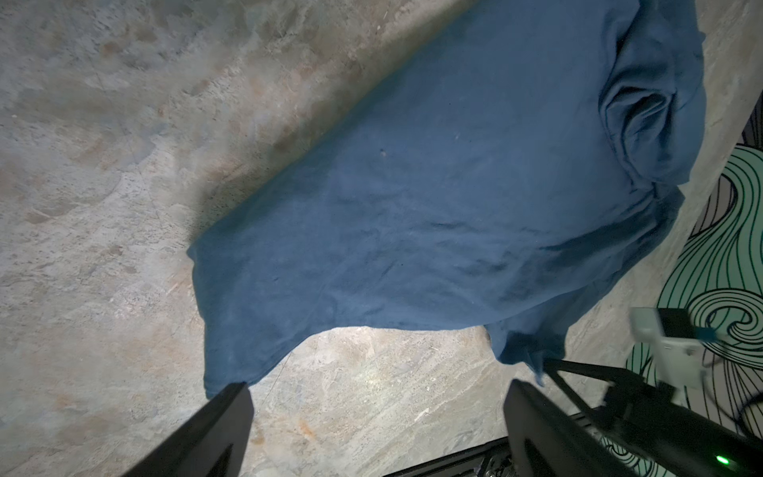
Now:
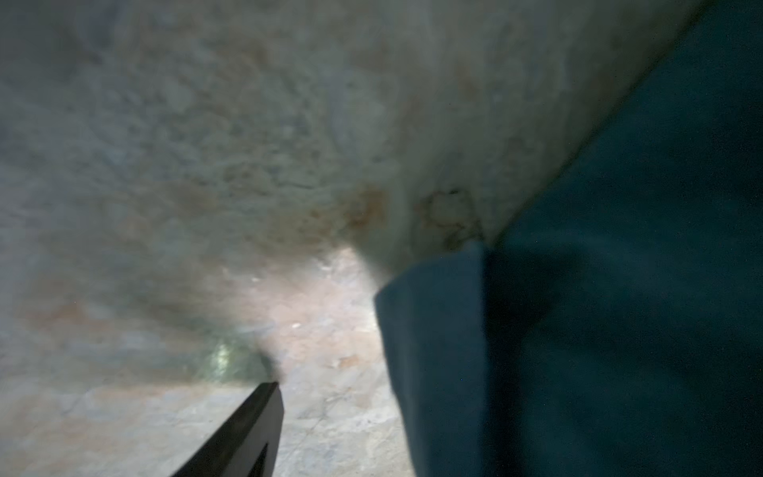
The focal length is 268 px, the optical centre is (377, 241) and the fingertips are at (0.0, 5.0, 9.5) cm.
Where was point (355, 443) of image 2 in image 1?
[314, 381]
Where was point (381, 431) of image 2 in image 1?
[329, 372]
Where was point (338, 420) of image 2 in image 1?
[300, 358]
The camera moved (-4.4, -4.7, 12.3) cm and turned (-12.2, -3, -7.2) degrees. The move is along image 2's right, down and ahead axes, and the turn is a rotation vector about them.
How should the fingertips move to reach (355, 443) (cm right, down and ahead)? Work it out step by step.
In image 1: (314, 381)
Lens distortion: small
Corrected for the turn = (314, 381) rotated by (12.2, 3, 7.2) degrees = (321, 307)
Shift in y = 307 - 443 = -136 px
Pixels from centre = 307 - 241 = 66 px
Depth = (focal length × move down - pixels from centre × move ahead) / shift = (268 × (-4.7) - 66 × 12.3) / (-136) = (-1259.6 - 811.8) / (-136) = -2071.4 / (-136) = 15.2 cm
Right of the camera ≈ -1.2 cm
Down from the camera ≈ 10.8 cm
From the fingertips = (right, down, depth) - fingertips = (-1.2, 10.8, 15.2) - (0.0, 5.0, 9.5) = (-1.2, 5.8, 5.7) cm
Between the fingers? no
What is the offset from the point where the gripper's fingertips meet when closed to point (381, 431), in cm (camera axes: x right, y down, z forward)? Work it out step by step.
In image 1: (329, 372)
Lens distortion: small
Corrected for the turn = (329, 372) rotated by (12.2, 3, 7.2) degrees = (335, 301)
Shift in y = 301 - 431 = -130 px
Pixels from centre = 301 - 241 = 60 px
Depth = (focal length × move down - pixels from centre × move ahead) / shift = (268 × (-4.7) - 60 × 12.3) / (-130) = (-1259.6 - 738) / (-130) = -1997.6 / (-130) = 15.4 cm
Right of the camera ≈ 0.3 cm
Down from the camera ≈ 10.2 cm
From the fingertips = (right, down, depth) - fingertips = (0.3, 10.2, 15.4) - (0.0, 5.0, 9.5) = (0.3, 5.2, 5.9) cm
Between the fingers? no
